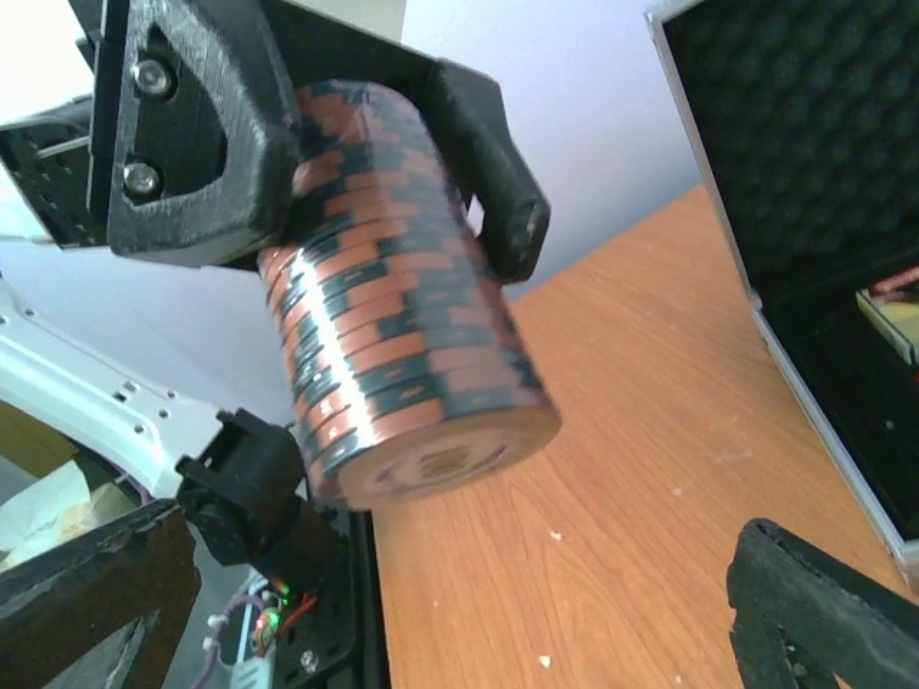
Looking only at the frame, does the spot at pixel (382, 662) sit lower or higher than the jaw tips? In the frame, the spot at pixel (382, 662) appears lower than the jaw tips.
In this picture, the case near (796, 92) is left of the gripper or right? For the case near (796, 92), it's right.
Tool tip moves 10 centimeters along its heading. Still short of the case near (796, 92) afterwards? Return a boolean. True
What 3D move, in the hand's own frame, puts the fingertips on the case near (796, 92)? Shift 18.6 centimeters to the right, 5.2 centimeters up and 27.8 centimeters forward.
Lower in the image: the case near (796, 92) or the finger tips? In the image, the finger tips appear lower than the case near (796, 92).
